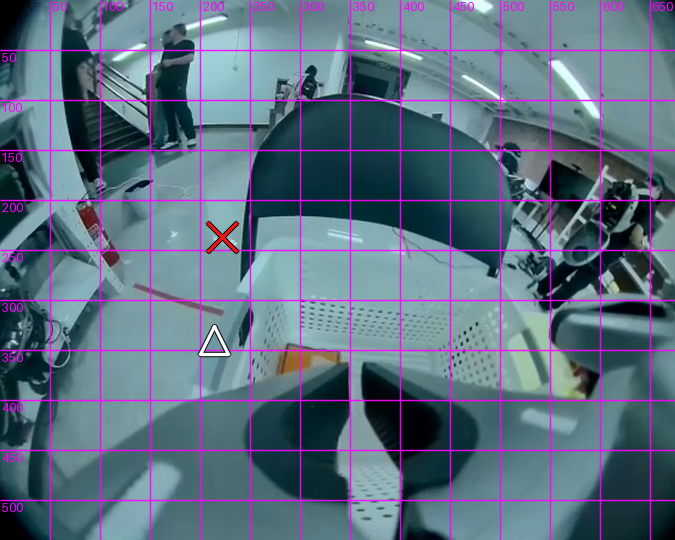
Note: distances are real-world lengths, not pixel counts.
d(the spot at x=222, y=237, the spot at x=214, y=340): 124.1 cm
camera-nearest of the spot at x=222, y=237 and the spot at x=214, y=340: the spot at x=214, y=340
